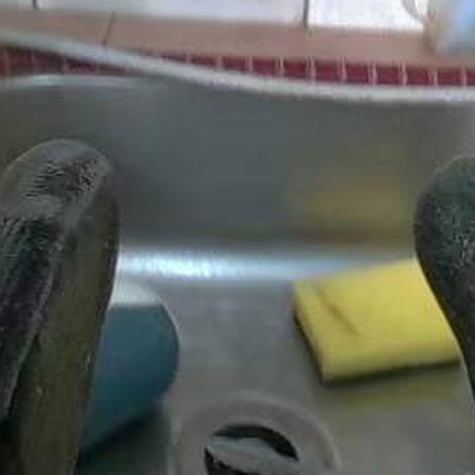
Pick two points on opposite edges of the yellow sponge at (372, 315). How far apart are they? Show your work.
True span ≈ 6.7 cm
Edges: (363, 269), (385, 372)
Span in the image = √((385 − 363)² + (372 − 269)²) = 105 px
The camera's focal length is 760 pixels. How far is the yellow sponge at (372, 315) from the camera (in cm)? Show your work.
Distance from the camera = focal length × true span / span in the image = 760 × 6.7 / 105 = 48.5 cm
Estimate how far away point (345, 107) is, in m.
0.45
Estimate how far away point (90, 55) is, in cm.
44.6
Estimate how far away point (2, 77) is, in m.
0.44
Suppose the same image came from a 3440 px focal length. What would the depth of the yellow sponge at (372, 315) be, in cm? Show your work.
Distance from the camera = focal length × true span / span in the image = 3440 × 6.7 / 105 = 219.5 cm
